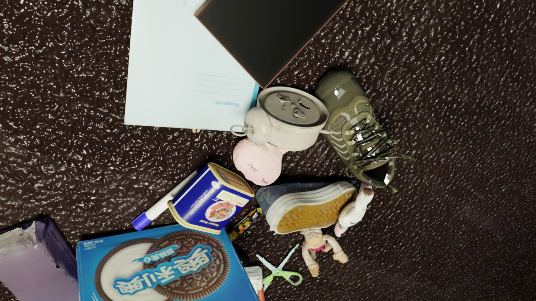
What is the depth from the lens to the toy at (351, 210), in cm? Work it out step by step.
Edges: (372, 186), (335, 235)
Real span parallel to the image plane ≈ 11.4 cm
Span in pixels = √((372 − 335)² + (235 − 186)²) = 61 px
Focal length ≈ 380 px
Depth = focal length × real span / span in pixels = 380 × 11.4 / 61 = 71.0 cm
